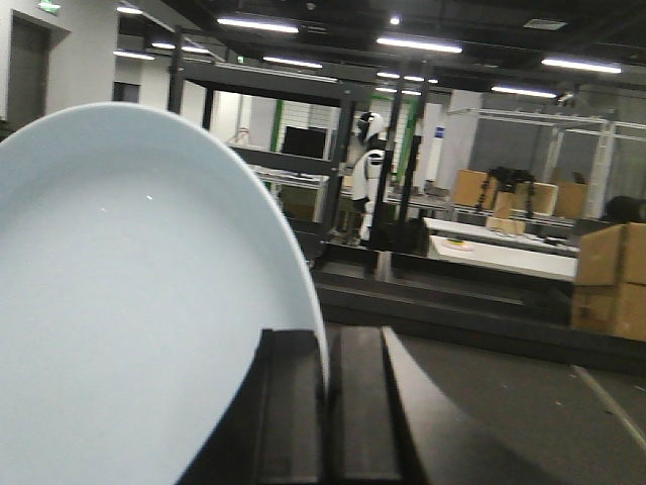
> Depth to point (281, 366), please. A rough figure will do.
The depth is 9 centimetres.
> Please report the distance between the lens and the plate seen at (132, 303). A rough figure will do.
Estimated at 16 centimetres.
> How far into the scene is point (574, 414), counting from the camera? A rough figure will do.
87 centimetres, roughly.
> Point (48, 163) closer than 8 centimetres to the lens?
no
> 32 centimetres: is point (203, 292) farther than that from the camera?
no
